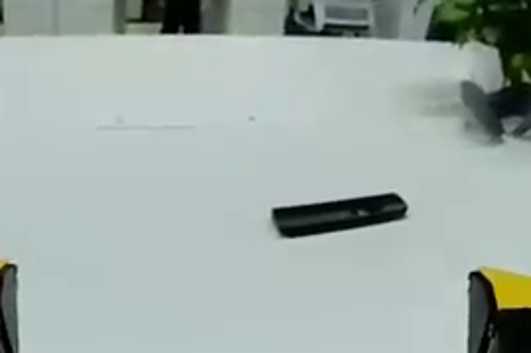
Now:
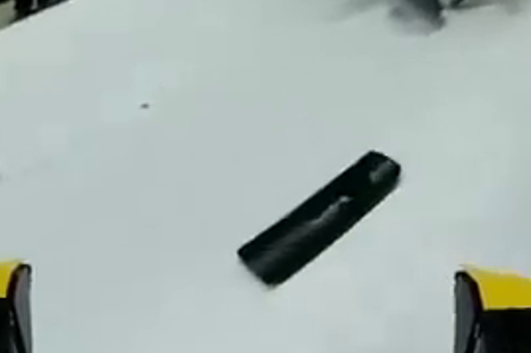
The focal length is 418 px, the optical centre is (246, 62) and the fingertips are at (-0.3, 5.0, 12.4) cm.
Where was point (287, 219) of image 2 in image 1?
[314, 205]
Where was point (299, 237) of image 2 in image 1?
[318, 220]
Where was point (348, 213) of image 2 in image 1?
[360, 220]
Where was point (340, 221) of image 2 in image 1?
[352, 222]
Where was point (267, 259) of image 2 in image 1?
[290, 223]
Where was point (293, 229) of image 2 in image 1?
[315, 213]
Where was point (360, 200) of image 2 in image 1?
[372, 216]
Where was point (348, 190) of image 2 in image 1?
[365, 207]
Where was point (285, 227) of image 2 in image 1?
[311, 210]
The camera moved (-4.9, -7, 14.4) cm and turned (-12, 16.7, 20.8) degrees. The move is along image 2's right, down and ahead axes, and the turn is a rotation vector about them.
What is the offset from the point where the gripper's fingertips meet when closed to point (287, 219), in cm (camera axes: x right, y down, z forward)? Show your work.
Same point in image 1: (314, 205)
Lens distortion: small
With the camera's turn undone = (314, 205) rotated by (12, -16.7, -20.8) degrees = (222, 102)
Parallax in y = 102 - 219 = -117 px
Pixels from centre = 102 - 62 = 40 px
Depth = (focal length · move down - pixels from centre · move ahead) / parallax = (418 · (-7) - 40 · 14.4) / (-117) = (-2926 - 576) / (-117) = -3502 / (-117) = 29.9 cm
Right of the camera ≈ 3.0 cm
Down from the camera ≈ 11.9 cm
From the fingertips = (right, down, depth) - fingertips = (3.0, 11.9, 29.9) - (-0.3, 5.0, 12.4) = (3.3, 6.9, 17.5) cm
Would closing now pinch that exact spot? no
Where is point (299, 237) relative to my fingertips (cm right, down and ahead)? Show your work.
Same point in image 1: (318, 220)
Lens distortion: large, but it mostly cancels out here
With the camera's turn undone = (318, 220) rotated by (12, -16.7, -20.8) degrees = (230, 113)
Parallax in y = 113 - 237 = -124 px
Pixels from centre = 113 - 62 = 51 px
Depth = (focal length · move down - pixels from centre · move ahead) / parallax = (418 · (-7) - 51 · 14.4) / (-124) = (-2926 - 734.4) / (-124) = -3660.4 / (-124) = 29.5 cm
Right of the camera ≈ 3.9 cm
Down from the camera ≈ 13.3 cm
From the fingertips = (right, down, depth) - fingertips = (3.9, 13.3, 29.5) - (-0.3, 5.0, 12.4) = (4.2, 8.3, 17.1) cm
Would closing now pinch that exact spot? no
